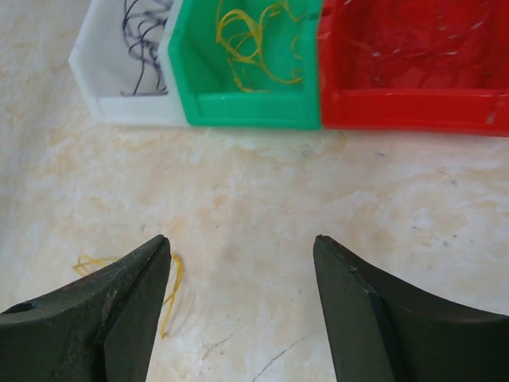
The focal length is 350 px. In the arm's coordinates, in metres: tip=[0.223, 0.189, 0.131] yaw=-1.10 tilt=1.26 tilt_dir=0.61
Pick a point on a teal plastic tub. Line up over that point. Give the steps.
Teal plastic tub: pixel (281, 107)
Where the gripper would land: (312, 275)
Offset right in the image ≈ -0.006 m
Offset up in the image ≈ 0.120 m
Image right, in the arm's axes = (cos(yaw), sin(yaw)) = (cos(-1.10), sin(-1.10)) = (0.454, -0.891)
Image up, in the arm's axes = (-sin(yaw), cos(yaw)) = (0.891, 0.454)
Move = offset right × image right + offset up × image up = -0.006 × (0.454, -0.891) + 0.120 × (0.891, 0.454) = (0.104, 0.060) m
New position = tip + move = (0.223, 0.189) + (0.104, 0.060) = (0.327, 0.249) m
Length of the move = √(0.104² + 0.060²) = 0.120 m
Lined up before the move (within 0.02 m)? 0.120 ≥ 0.02, so no
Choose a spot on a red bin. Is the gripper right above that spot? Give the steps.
Red bin: pixel (429, 61)
Where the gripper would land: (312, 275)
Offset right in the image ≈ 0.103 m
Offset up in the image ≈ 0.154 m
Image right, in the arm's axes = (cos(yaw), sin(yaw)) = (cos(-1.10), sin(-1.10)) = (0.454, -0.891)
Image up, in the arm's axes = (-sin(yaw), cos(yaw)) = (0.891, 0.454)
Move = offset right × image right + offset up × image up = 0.103 × (0.454, -0.891) + 0.154 × (0.891, 0.454) = (0.184, -0.022) m
New position = tip + move = (0.223, 0.189) + (0.184, -0.022) = (0.407, 0.167) m
Length of the move = √(0.184² + (-0.022)²) = 0.185 m
Lined up (within 0.02 m)? 0.185 ≥ 0.02, so no
